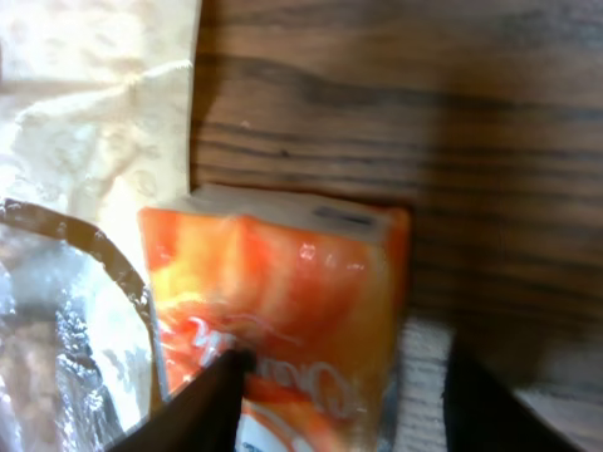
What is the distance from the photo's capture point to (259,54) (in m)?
0.09

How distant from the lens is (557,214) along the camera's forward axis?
0.252 feet

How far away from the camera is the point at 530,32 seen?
0.07 m

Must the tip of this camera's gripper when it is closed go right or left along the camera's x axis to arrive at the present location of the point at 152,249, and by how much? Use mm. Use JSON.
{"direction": "left", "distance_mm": 36}

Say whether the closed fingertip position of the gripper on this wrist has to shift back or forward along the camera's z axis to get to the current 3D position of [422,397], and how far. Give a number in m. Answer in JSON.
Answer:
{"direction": "back", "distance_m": 0.017}

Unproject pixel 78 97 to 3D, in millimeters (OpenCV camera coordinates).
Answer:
(-46, -27, 88)

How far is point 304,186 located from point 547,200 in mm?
52

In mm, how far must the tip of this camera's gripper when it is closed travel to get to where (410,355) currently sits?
19

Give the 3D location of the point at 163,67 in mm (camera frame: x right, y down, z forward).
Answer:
(-27, -32, 84)

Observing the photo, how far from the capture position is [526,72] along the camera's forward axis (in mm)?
72

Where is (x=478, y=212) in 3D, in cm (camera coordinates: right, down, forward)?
(3.7, -0.3, 8.3)

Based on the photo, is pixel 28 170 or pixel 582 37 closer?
pixel 582 37

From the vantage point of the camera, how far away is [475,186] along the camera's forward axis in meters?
0.08

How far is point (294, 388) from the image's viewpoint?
0.256 ft

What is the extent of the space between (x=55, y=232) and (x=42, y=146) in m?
0.02

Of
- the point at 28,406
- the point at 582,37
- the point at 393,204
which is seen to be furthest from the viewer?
the point at 28,406

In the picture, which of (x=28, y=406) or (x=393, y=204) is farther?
(x=28, y=406)

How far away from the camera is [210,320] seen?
0.264 ft

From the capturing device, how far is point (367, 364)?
0.242ft

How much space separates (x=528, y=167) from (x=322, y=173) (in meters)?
0.04

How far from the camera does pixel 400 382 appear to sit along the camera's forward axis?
0.10 meters

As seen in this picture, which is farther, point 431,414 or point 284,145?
point 284,145

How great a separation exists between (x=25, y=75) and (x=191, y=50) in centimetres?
3.7

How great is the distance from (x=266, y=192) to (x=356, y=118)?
27 mm

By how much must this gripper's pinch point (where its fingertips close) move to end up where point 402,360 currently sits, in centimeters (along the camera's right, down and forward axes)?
(1.7, -0.1, 0.4)

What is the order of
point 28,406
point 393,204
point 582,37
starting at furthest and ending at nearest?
point 28,406 > point 393,204 > point 582,37

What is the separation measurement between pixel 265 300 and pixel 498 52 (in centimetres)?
6.3
